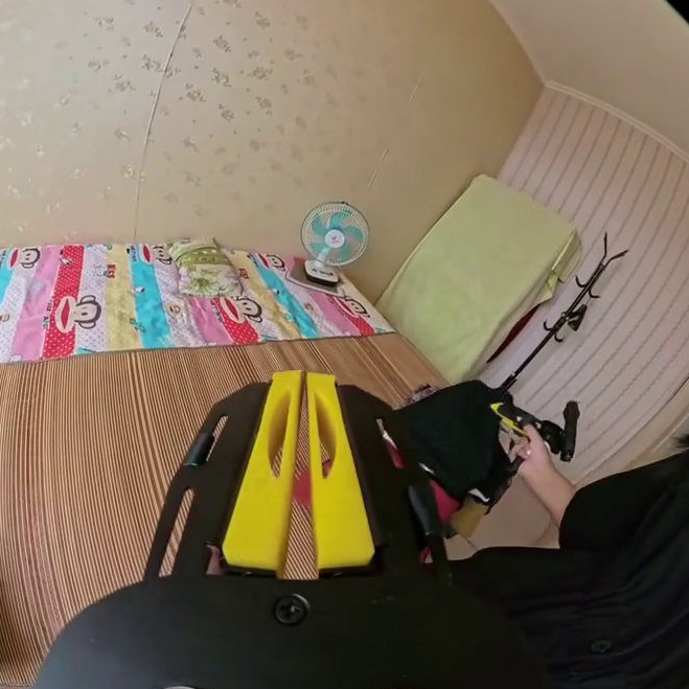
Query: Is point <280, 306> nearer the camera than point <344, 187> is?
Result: yes
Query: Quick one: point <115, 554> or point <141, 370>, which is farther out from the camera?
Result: point <141, 370>
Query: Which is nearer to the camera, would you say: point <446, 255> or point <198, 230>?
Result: point <198, 230>
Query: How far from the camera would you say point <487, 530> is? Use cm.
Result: 139.9
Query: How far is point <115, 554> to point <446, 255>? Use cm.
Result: 217.2
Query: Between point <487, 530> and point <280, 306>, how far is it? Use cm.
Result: 165.5
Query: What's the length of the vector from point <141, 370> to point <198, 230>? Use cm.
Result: 82.8
